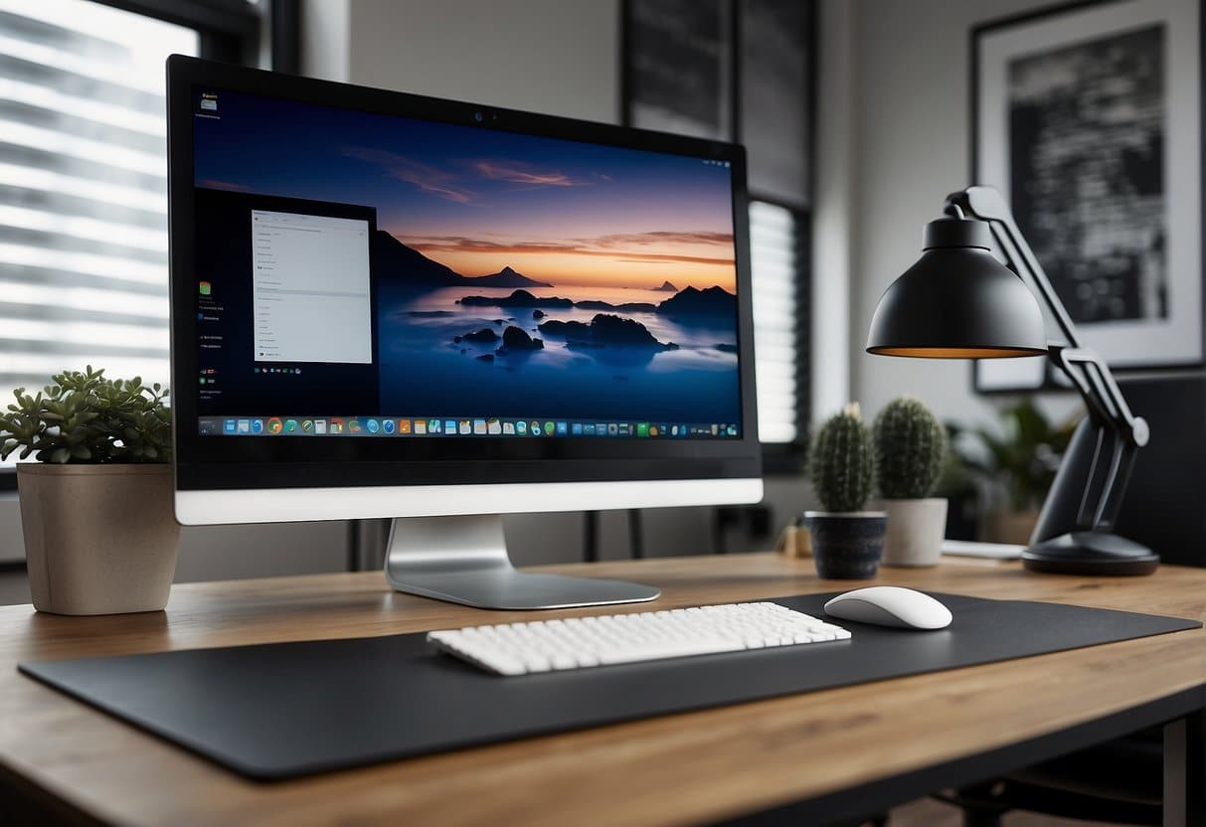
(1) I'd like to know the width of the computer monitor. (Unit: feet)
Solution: 2.0
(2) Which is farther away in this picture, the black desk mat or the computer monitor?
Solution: computer monitor
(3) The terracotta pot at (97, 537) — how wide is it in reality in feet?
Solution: 0.5
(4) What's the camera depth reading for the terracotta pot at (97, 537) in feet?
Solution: 5.0
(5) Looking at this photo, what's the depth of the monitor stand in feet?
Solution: 5.8
